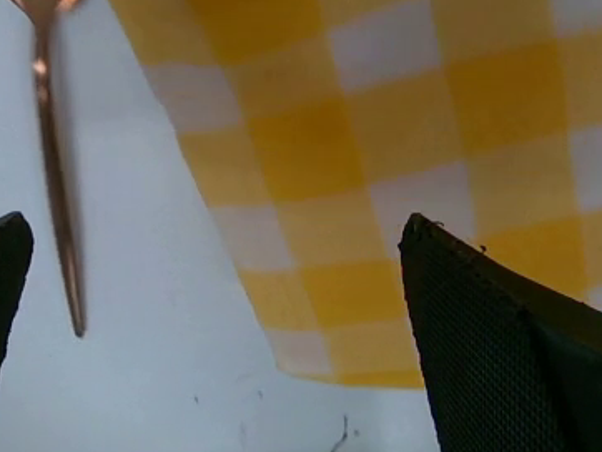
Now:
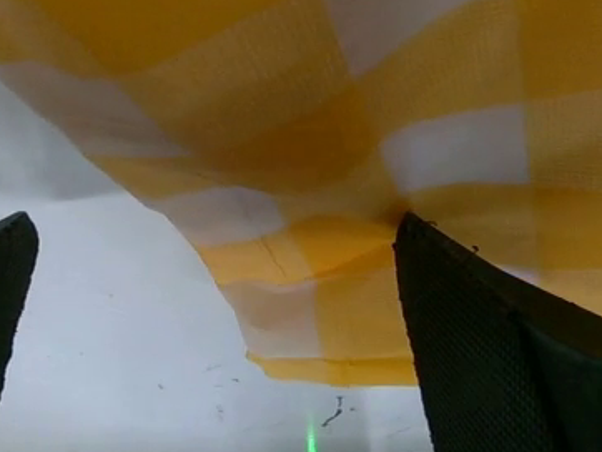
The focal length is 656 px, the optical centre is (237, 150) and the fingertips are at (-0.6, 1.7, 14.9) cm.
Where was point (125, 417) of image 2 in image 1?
[158, 442]
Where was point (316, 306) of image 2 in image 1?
[331, 305]
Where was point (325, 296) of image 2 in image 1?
[338, 296]
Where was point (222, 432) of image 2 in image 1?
out of view
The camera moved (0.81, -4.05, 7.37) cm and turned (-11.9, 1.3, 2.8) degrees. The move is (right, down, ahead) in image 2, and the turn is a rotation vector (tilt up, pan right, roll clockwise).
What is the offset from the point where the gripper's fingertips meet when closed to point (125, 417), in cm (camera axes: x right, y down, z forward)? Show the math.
In image 1: (158, 442)
Lens distortion: small
Without the rotation = (158, 442) rotated by (11.9, -1.3, -2.8) degrees = (159, 295)
Disparity in y = 295 − 417 = -122 px
Pixels from centre = 295 − 150 = 145 px
Depth = (focal length × move down − pixels from centre × move ahead) / disparity = (656 × (-4.05) − 145 × 7.37) / (-122) = (-2656.8 − 1068.65) / (-122) = -3725.45 / (-122) = 30.5 cm
Right of the camera ≈ -5.3 cm
Down from the camera ≈ 12.6 cm
From the fingertips = (right, down, depth) − fingertips = (-5.3, 12.6, 30.5) − (-0.6, 1.7, 14.9) = (-4.7, 10.9, 15.6) cm
Between the fingers? no
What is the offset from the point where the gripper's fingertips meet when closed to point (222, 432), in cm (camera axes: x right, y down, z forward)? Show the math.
In image 1: out of view, so can't triangulate
Depth ≈ 30.9 cm
Right of the camera = (x − centre x) × depth / focal length = (222 − 237) × 30.9 / 656 = -0.7 cm
Down from the camera = (y − centre y) × depth / focal length = (432 − 150) × 30.9 / 656 = 13.3 cm
From the fingertips = (right, down, depth) − fingertips = (-0.7, 13.3, 30.9) − (-0.6, 1.7, 14.9) = (-0.1, 11.6, 16.0) cm
Between the fingers? no
